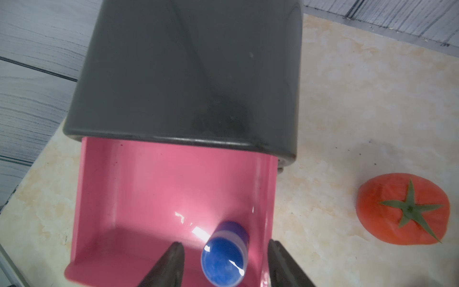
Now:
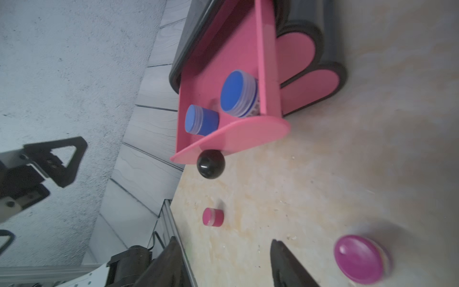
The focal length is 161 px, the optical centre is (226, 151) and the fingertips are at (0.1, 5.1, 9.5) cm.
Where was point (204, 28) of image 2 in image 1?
[177, 144]
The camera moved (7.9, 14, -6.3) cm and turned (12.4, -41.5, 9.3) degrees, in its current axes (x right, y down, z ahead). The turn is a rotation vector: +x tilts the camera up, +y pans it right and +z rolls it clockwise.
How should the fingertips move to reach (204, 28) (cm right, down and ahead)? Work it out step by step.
Same point in image 1: (177, 144)
Lens distortion: small
Without the rotation = (177, 144) rotated by (-12.4, 41.5, -9.3) degrees = (302, 179)
Disparity in y = 179 - 28 = 151 px
Pixels from centre = 179 - 151 = 28 px
Depth = (focal length * move down - pixels from centre * move ahead) / disparity = (161 * 14 - 28 * (-6.3)) / 151 = (2254 - (-176.4)) / 151 = 2430.4 / 151 = 16.1 cm
Right of the camera ≈ -2.2 cm
Down from the camera ≈ -11.6 cm
From the fingertips = (right, down, depth) - fingertips = (-2.2, -11.6, 16.1) - (0.1, 5.1, 9.5) = (-2.3, -16.7, 6.6) cm
Between the fingers? no
